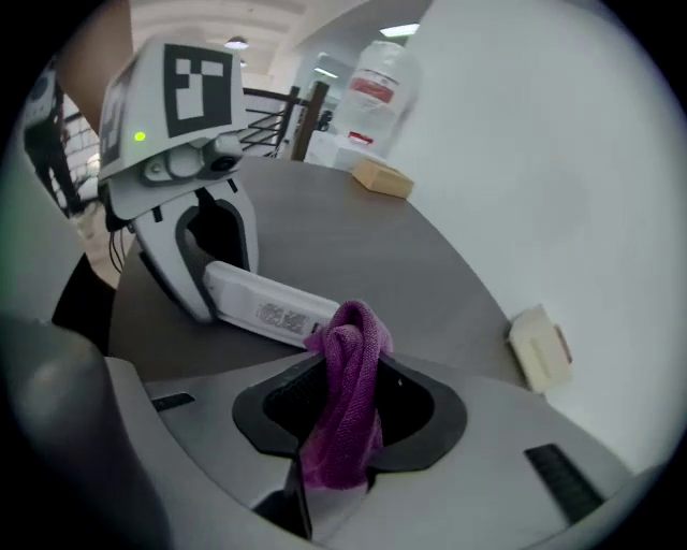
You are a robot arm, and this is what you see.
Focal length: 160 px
<question>Tell me if the spot at pixel (417, 288) is farther away than the remote at pixel (269, 306).</question>
<answer>yes</answer>
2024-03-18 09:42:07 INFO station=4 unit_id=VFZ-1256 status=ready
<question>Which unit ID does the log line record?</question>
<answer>VFZ-1256</answer>
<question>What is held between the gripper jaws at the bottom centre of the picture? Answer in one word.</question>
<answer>Cloth</answer>
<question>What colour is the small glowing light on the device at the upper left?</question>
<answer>Yellow-green</answer>
<question>Is it the case that the cloth at pixel (347, 399) is closer to the camera than the spot at pixel (348, 215)?</question>
<answer>yes</answer>
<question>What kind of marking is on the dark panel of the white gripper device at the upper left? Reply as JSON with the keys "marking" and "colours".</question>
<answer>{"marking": "square fiducial marker", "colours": ["black", "white"]}</answer>
